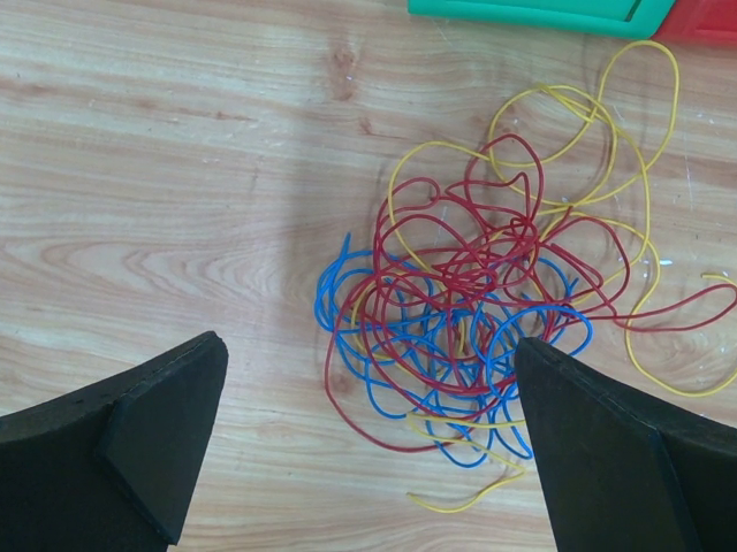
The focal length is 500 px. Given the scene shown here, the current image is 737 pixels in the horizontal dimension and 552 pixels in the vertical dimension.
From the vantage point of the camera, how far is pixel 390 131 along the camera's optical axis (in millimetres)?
265

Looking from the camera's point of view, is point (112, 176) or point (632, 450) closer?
point (632, 450)

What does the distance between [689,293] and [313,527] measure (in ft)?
0.845

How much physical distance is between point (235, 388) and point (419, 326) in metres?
0.108

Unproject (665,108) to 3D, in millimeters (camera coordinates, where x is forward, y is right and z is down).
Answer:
(271, 164, -93)

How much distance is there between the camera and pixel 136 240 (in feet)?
0.869

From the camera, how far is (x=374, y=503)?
28.8 centimetres

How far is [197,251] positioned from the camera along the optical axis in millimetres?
267

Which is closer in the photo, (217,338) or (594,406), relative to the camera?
(594,406)

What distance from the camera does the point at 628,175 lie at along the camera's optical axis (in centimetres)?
27.4

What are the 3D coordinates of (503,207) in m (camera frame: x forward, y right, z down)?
(0.273, 0.074, -0.038)

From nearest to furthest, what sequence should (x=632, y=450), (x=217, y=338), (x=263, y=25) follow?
(x=632, y=450)
(x=217, y=338)
(x=263, y=25)

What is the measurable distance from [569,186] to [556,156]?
0.018m

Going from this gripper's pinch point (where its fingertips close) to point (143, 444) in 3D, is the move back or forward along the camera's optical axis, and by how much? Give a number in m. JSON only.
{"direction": "back", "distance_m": 0.052}

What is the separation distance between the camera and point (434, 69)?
0.862ft

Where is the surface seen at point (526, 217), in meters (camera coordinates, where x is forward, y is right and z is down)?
(0.273, 0.087, -0.032)

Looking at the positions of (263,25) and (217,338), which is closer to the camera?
(217,338)

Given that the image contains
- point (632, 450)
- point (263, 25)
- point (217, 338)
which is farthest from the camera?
point (263, 25)

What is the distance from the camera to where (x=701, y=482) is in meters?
0.064

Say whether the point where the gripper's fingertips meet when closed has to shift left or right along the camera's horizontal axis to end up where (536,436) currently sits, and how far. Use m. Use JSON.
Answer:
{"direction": "right", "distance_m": 0.043}

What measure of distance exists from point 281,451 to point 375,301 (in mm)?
102

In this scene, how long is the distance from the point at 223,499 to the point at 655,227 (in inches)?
11.48

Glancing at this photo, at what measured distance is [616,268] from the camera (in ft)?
0.919

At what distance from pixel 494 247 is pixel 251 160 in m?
0.140

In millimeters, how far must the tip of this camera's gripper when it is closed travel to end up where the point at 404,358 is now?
134

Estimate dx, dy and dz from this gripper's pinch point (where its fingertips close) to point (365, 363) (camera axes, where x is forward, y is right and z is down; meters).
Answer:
(0.123, -0.002, 0.028)

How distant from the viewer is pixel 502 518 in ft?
0.964
